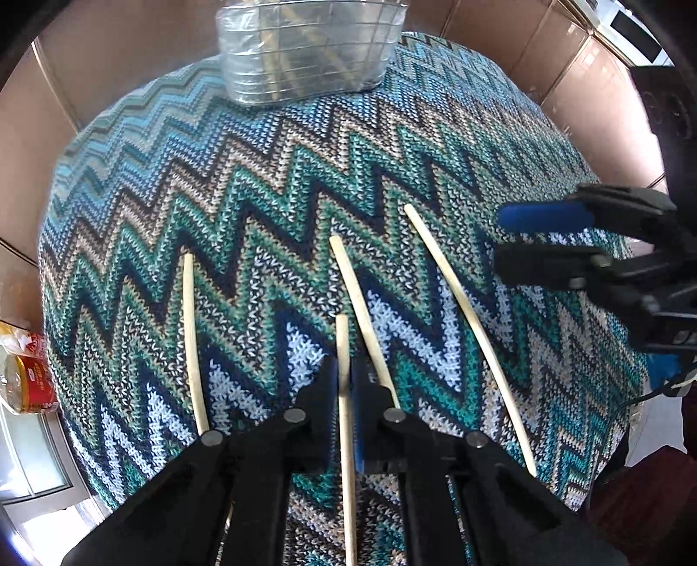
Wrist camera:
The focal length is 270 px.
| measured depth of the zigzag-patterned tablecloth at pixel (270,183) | 124 mm |
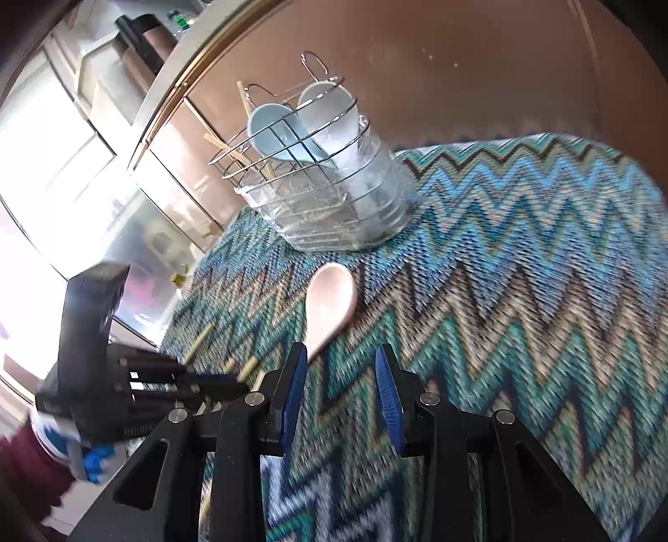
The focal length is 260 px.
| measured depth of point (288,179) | 174 mm |
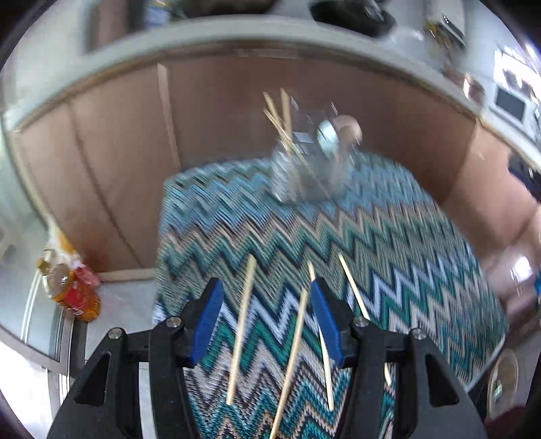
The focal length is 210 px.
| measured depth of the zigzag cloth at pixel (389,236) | 314 mm |
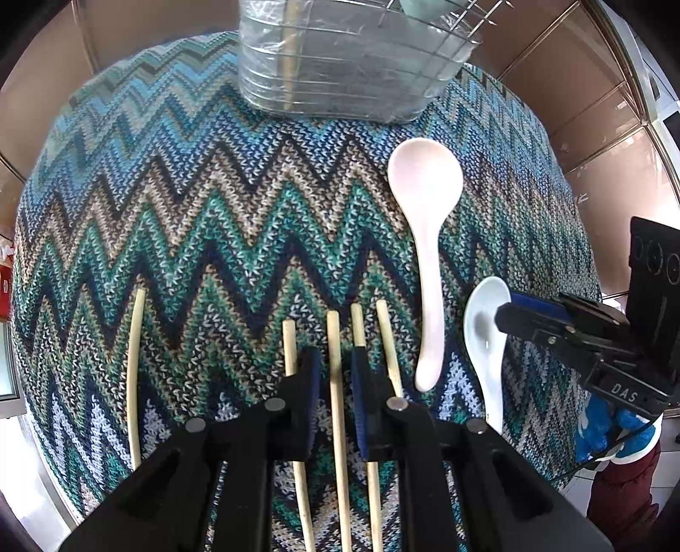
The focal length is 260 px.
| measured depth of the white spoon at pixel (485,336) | 141 mm |
